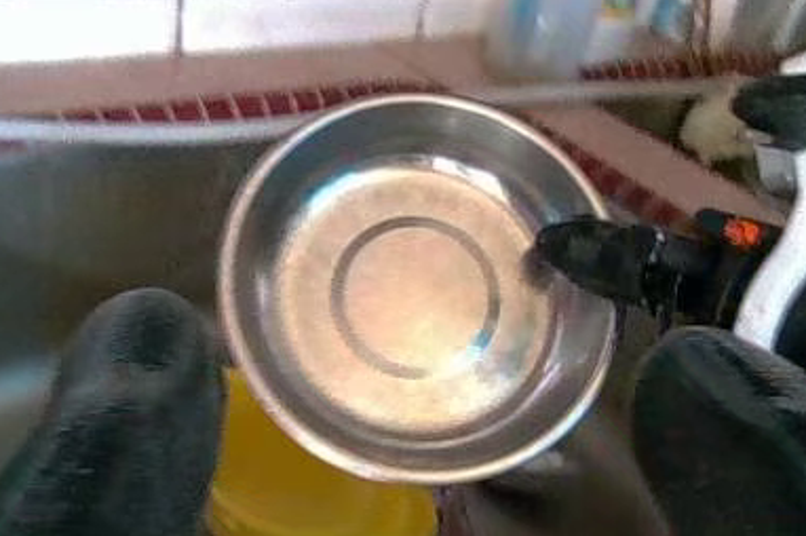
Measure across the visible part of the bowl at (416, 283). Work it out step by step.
Actual size ≈ 15.3 cm
Endpoints: (416, 96), (416, 482)
Size in the image = 482 - 96 = 386 px
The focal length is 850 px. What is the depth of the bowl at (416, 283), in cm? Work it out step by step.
Distance from the camera = focal length · actual size / size in the image = 850 · 15.3 / 386 = 33.7 cm
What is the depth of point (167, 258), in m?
0.483
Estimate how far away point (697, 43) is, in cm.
72.8
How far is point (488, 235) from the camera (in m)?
0.357
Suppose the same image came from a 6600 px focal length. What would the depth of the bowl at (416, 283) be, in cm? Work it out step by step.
Distance from the camera = focal length · actual size / size in the image = 6600 · 15.3 / 386 = 261.6 cm
